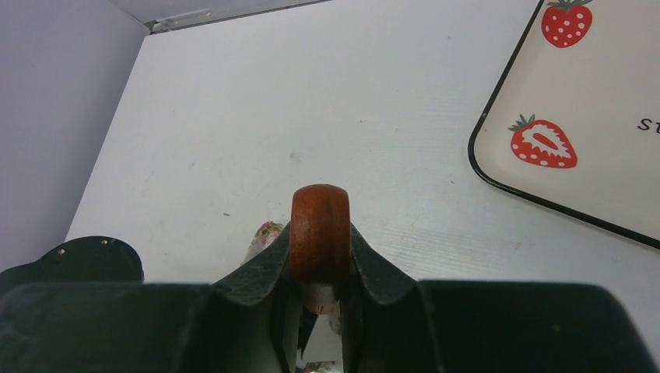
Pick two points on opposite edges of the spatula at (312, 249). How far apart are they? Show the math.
Real span ~ 1.6 cm
Edges: (289, 249), (350, 249)
Span in pixels = 350 - 289 = 61 px
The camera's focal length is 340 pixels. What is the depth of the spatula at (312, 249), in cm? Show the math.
Depth = focal length * real span / span in pixels = 340 * 1.6 / 61 = 8.9 cm
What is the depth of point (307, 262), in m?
0.088
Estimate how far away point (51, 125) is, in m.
0.653
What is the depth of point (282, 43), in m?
0.540
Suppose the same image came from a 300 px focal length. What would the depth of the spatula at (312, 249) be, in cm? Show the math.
Depth = focal length * real span / span in pixels = 300 * 1.6 / 61 = 7.9 cm
